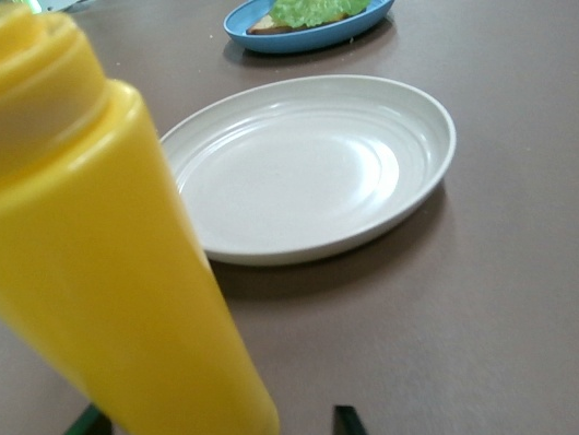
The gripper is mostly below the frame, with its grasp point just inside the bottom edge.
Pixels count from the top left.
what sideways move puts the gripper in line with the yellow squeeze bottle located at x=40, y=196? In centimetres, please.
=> Left: 2.0 cm
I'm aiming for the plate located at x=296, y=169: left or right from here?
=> Right
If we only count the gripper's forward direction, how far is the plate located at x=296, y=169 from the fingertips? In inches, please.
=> 5.1 in
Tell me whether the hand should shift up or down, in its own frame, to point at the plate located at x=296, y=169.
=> Up
